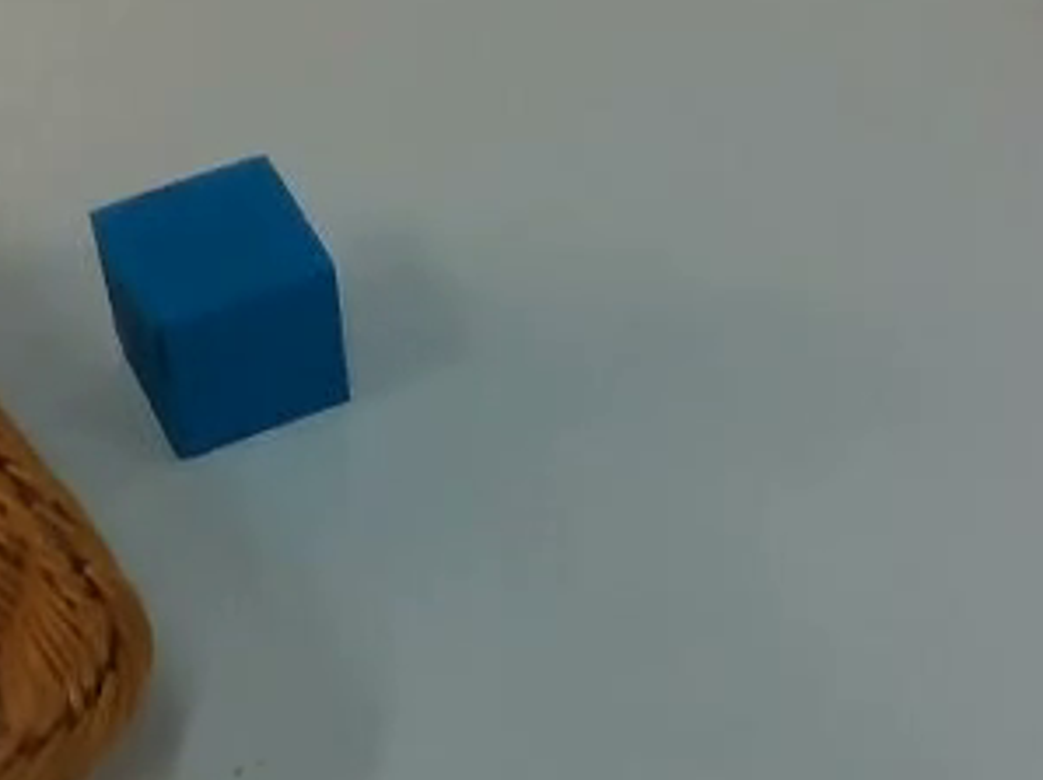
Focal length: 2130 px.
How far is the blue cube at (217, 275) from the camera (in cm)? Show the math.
Actual span ≈ 6.7 cm
Edge pixels: (185, 179), (268, 428)
Span in the image = √((268 − 185)² + (428 − 179)²) = 262 px
Depth = focal length × actual span ÷ span in the image = 2130 × 6.7 ÷ 262 = 54.5 cm
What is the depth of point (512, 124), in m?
0.641
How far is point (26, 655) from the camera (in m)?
0.486
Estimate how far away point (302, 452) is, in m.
0.566
